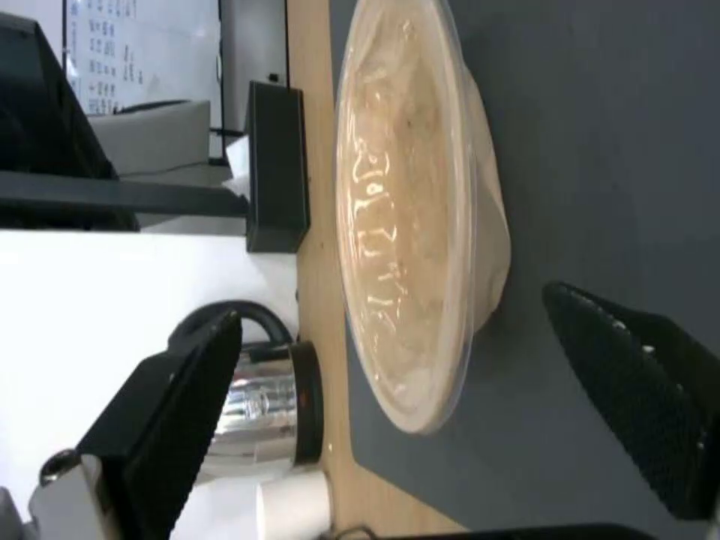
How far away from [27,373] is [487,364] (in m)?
0.649

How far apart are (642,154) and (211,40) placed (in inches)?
110.89

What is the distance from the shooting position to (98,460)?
0.067 m

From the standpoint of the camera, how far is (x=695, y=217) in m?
0.133

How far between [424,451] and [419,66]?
22.2cm

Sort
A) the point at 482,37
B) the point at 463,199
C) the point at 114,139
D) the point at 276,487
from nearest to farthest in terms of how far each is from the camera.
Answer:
the point at 463,199 < the point at 482,37 < the point at 276,487 < the point at 114,139

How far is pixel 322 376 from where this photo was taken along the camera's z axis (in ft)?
1.819

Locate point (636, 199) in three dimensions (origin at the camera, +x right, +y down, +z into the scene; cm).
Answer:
(11.6, -2.3, 15.0)

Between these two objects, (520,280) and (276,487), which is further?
(276,487)

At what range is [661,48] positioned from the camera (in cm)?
14.1

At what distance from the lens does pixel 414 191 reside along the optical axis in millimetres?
248

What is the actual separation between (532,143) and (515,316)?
0.242ft

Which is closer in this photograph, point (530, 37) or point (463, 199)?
point (463, 199)

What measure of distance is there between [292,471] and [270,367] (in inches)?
5.48

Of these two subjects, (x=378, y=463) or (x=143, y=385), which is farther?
(x=378, y=463)

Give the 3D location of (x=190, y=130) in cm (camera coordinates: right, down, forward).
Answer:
(-73.7, -46.8, 157.1)

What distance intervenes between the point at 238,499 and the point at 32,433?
1.013 ft

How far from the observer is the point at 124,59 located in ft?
7.204

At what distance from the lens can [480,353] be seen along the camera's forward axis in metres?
0.240

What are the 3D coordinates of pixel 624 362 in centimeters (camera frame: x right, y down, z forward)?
(6.3, 1.6, 8.5)

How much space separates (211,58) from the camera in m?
2.451

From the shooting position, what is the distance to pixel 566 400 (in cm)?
18.3

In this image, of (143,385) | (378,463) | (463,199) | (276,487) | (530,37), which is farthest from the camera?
(276,487)
